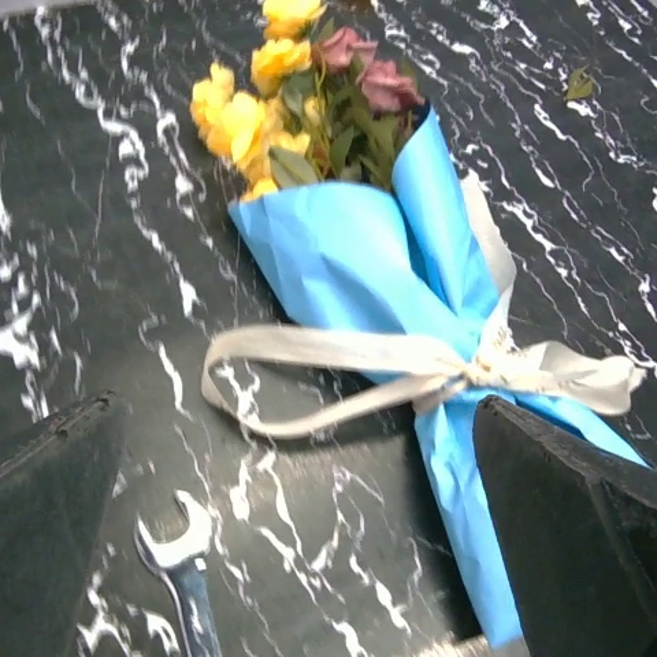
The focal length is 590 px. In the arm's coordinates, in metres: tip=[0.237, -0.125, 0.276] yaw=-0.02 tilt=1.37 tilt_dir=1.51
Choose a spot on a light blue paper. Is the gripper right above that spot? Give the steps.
Light blue paper: pixel (330, 233)
Where the gripper would land: (229, 550)
Offset right in the image ≈ 0.052 m
Offset up in the image ≈ 0.199 m
Image right, in the arm's axes = (cos(yaw), sin(yaw)) = (cos(-0.02), sin(-0.02)) = (1.000, -0.020)
Image up, in the arm's axes = (-sin(yaw), cos(yaw)) = (0.020, 1.000)
Move = offset right · image right + offset up · image up = 0.052 · (1.000, -0.020) + 0.199 · (0.020, 1.000) = (0.056, 0.198) m
New position = tip + move = (0.237, -0.125) + (0.056, 0.198) = (0.293, 0.073) m
Length of the move = √(0.056² + 0.198²) = 0.206 m
Lined up (within 0.02 m)? 0.206 ≥ 0.02, so no
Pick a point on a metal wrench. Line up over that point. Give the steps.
Metal wrench: pixel (173, 560)
Where the gripper would land: (229, 550)
Offset right in the image ≈ -0.035 m
Offset up in the image ≈ -0.008 m
Image right, in the arm's axes = (cos(yaw), sin(yaw)) = (cos(-0.02), sin(-0.02)) = (1.000, -0.020)
Image up, in the arm's axes = (-sin(yaw), cos(yaw)) = (0.020, 1.000)
Move = offset right · image right + offset up · image up = -0.035 · (1.000, -0.020) + (-0.008) · (0.020, 1.000) = (-0.035, -0.007) m
New position = tip + move = (0.237, -0.125) + (-0.035, -0.007) = (0.202, -0.132) m
Length of the move = √((-0.035)² + (-0.007)²) = 0.036 m
Lined up to begin with (within 0.02 m)? 0.036 ≥ 0.02, so no
